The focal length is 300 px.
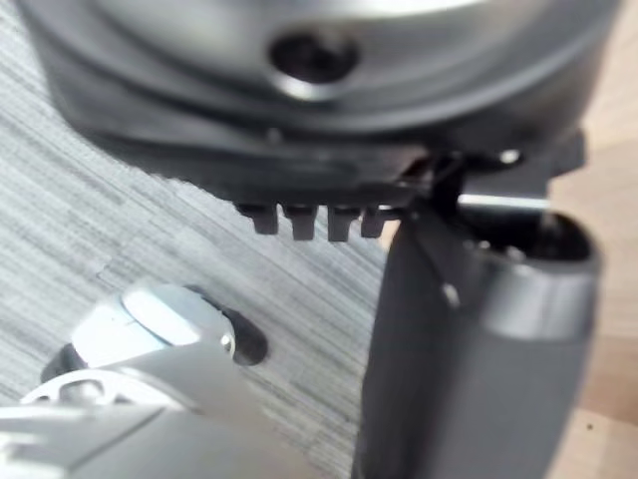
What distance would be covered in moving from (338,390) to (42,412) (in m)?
0.567

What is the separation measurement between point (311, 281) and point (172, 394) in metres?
0.489

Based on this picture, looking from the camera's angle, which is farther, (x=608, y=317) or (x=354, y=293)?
(x=354, y=293)

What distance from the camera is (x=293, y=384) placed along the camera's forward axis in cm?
57.6

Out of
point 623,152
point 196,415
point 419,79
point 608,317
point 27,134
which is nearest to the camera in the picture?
point 419,79

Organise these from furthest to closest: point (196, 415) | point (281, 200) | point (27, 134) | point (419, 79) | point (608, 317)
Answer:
point (27, 134), point (608, 317), point (196, 415), point (281, 200), point (419, 79)

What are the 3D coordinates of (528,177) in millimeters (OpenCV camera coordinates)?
(35, -15, 52)

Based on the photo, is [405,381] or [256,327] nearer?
[405,381]

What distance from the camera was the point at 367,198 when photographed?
70 mm

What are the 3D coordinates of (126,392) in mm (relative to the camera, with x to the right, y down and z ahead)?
(-83, 53, 119)

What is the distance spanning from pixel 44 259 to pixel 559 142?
2.115ft

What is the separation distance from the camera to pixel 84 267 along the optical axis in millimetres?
482

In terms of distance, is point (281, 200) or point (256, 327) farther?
point (256, 327)

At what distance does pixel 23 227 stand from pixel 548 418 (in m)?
0.667

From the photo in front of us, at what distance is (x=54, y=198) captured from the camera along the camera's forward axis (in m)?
0.476

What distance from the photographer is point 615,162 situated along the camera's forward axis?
0.769 ft

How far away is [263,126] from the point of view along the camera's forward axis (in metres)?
0.047

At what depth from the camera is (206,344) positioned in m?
0.198

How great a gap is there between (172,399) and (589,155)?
338 mm

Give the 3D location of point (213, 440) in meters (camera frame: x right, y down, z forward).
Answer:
(-0.040, 0.061, 0.100)

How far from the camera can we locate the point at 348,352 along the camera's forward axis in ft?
2.038

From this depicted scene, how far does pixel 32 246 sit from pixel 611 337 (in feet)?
2.730

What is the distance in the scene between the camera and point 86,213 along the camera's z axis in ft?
1.607
